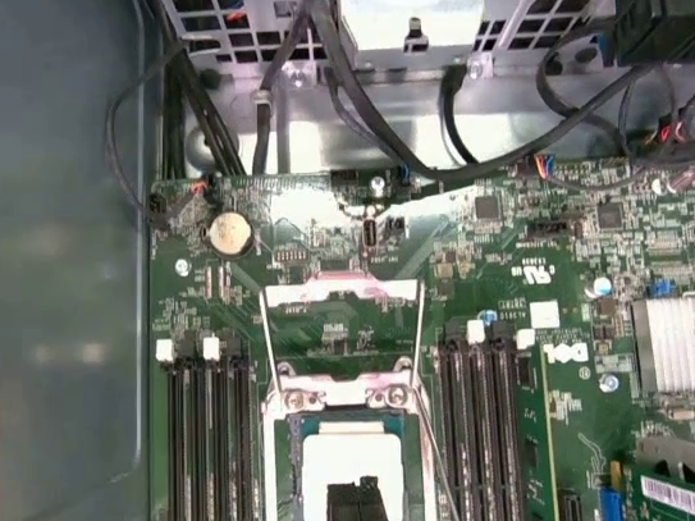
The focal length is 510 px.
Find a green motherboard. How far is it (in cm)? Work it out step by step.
Pixel: (455, 321)
Endpoints: (151, 379), (638, 375)
Size in pixels = √((638 − 151)² + (379 − 375)²) = 487 px
Actual size ≈ 22.5 cm
Depth = focal length × actual size ÷ size in pixels = 510 × 22.5 ÷ 487 = 23.6 cm
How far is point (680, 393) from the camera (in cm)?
22.8
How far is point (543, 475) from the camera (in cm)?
20.2
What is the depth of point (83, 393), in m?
0.180
